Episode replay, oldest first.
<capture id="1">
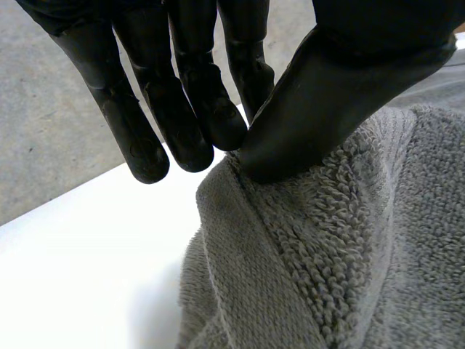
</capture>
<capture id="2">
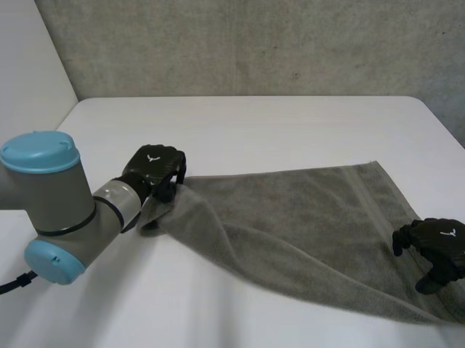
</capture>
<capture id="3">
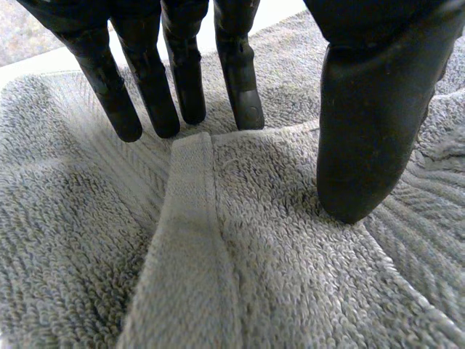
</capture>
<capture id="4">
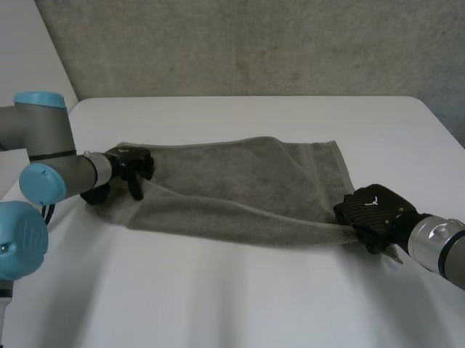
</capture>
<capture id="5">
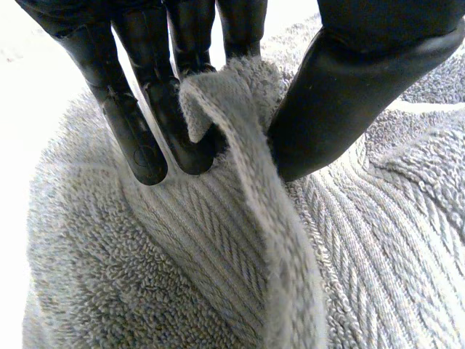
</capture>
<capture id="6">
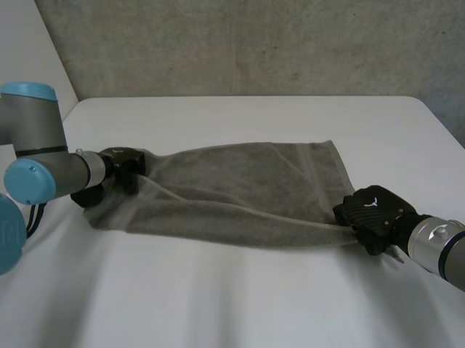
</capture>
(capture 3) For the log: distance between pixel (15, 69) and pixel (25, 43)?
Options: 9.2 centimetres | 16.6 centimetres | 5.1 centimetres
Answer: 5.1 centimetres
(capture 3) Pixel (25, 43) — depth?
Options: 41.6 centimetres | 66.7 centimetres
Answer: 41.6 centimetres
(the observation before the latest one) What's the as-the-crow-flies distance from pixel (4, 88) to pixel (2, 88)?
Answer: 0.3 centimetres
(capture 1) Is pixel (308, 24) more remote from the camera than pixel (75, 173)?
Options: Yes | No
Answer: Yes
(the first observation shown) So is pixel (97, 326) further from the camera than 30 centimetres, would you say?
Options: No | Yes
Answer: No
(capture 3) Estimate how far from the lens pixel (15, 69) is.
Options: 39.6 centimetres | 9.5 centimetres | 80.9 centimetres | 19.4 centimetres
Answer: 39.6 centimetres
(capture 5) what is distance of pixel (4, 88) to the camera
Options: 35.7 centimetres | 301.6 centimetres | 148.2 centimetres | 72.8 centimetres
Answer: 35.7 centimetres
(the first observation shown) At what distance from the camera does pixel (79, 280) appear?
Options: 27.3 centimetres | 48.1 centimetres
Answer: 27.3 centimetres
